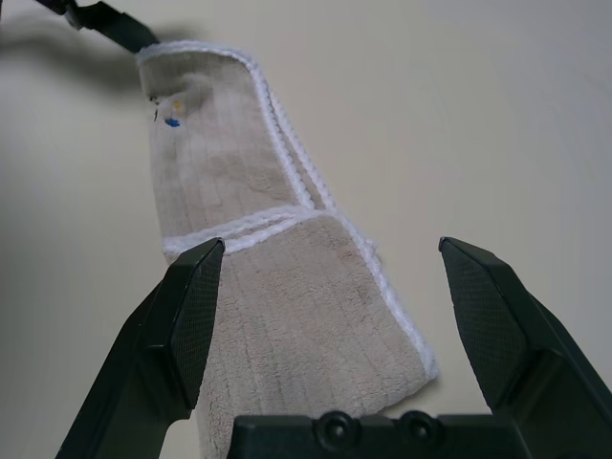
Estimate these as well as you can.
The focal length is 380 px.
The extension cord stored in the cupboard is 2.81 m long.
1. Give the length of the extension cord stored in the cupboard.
2.81 m
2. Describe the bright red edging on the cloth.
The edging on the cloth is white, not red.
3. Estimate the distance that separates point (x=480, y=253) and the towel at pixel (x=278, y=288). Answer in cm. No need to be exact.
11 cm
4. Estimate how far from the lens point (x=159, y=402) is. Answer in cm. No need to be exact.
8 cm
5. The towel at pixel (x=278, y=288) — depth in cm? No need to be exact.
20 cm
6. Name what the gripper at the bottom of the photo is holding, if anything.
Nothing is held
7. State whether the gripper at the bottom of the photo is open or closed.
The gripper is open.
